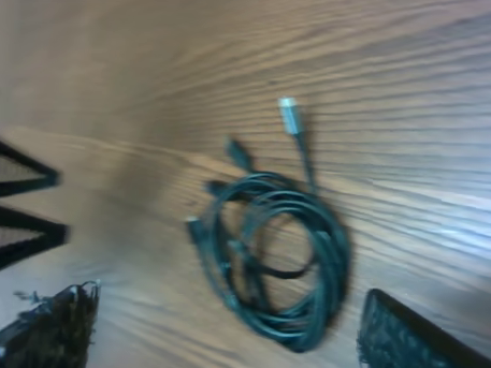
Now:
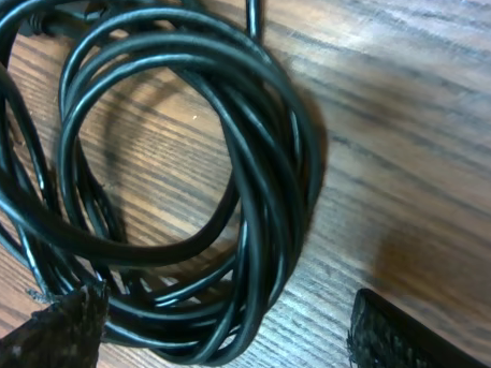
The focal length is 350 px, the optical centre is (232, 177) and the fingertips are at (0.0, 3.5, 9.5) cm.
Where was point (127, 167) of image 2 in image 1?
[267, 256]
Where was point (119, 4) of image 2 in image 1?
[265, 188]
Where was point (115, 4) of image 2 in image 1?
[263, 188]
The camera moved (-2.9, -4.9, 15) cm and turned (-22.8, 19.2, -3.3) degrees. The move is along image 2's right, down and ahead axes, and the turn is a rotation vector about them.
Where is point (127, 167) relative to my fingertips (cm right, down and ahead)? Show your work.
In image 1: (267, 256)
Lens distortion: small
With the camera's turn undone = (267, 256) rotated by (22.8, -19.2, 3.3) degrees = (146, 112)
Disparity in y = 112 - 167 = -55 px
Pixels from centre = 112 - 177 = -65 px
Depth = (focal length · move down - pixels from centre · move ahead) / disparity = (350 · (-4.9) - (-65) · 15) / (-55) = (-1715 - (-975)) / (-55) = -740 / (-55) = 13.5 cm
Right of the camera = (x - centre x) · depth / focal length = (127 - 232) · 13.5 / 350 = -4.0 cm
Down from the camera = (y - centre y) · depth / focal length = (167 - 177) · 13.5 / 350 = -0.4 cm
Offset = (right, down, depth) - fingertips = (-4.0, -0.4, 13.5) - (0.0, 3.5, 9.5) = (-4.0, -3.9, 4.0) cm
If I closed now, would that point be between the fingertips? no
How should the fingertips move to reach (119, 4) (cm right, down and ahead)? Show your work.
In image 1: (265, 188)
Lens distortion: small
With the camera's turn undone = (265, 188) rotated by (22.8, -19.2, 3.3) degrees = (146, 38)
Disparity in y = 38 - 4 = 34 px
Pixels from centre = 38 - 177 = -139 px
Depth = (focal length · move down - pixels from centre · move ahead) / disparity = (350 · (-4.9) - (-139) · 15) / 34 = (-1715 - (-2085)) / 34 = 370 / 34 = 10.9 cm
Right of the camera = (x - centre x) · depth / focal length = (119 - 232) · 10.9 / 350 = -3.5 cm
Down from the camera = (y - centre y) · depth / focal length = (4 - 177) · 10.9 / 350 = -5.4 cm
Offset = (right, down, depth) - fingertips = (-3.5, -5.4, 10.9) - (0.0, 3.5, 9.5) = (-3.5, -8.9, 1.4) cm
If I closed now, would that point be between the fingertips? no
